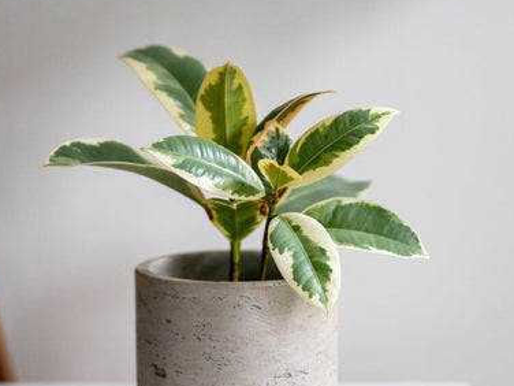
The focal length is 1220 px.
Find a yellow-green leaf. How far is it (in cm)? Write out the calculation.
Pixel: (226, 108)
Opposite edges: (222, 66), (230, 149)
Apparent span = sqrt((230 - 222)^2 + (149 - 66)^2) = 83 px
Real span: about 5.6 cm
Distance = focal length * real span / apparent span = 1220 * 5.6 / 83 = 82.3 cm
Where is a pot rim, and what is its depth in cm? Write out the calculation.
Pixel: (194, 281)
Opposite edges: (138, 264), (286, 281)
Apparent span = sqrt((286 - 138)^2 + (281 - 264)^2) = 149 px
Real span: about 10.4 cm
Distance = focal length * real span / apparent span = 1220 * 10.4 / 149 = 85.2 cm
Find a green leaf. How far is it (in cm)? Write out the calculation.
Pixel: (120, 162)
Opposite edges: (58, 147), (205, 199)
Apparent span = sqrt((205 - 58)^2 + (199 - 147)^2) = 156 px
Real span: about 10.6 cm
Distance = focal length * real span / apparent span = 1220 * 10.6 / 156 = 82.9 cm
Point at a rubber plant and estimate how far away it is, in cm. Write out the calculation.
Pixel: (259, 171)
Opposite edges: (122, 59), (425, 256)
Apparent span = sqrt((425 - 122)^2 + (256 - 59)^2) = 361 px
Real span: about 23.9 cm
Distance = focal length * real span / apparent span = 1220 * 23.9 / 361 = 80.8 cm
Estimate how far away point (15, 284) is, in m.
1.116
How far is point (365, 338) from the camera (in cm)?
107.1
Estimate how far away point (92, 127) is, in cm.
107.2
